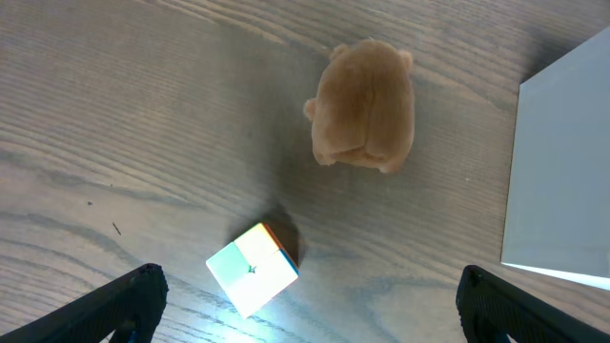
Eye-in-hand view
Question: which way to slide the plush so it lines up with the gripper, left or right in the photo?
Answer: left

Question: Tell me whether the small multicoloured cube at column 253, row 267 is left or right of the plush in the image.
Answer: left

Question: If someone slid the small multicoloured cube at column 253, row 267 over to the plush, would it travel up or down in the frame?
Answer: up

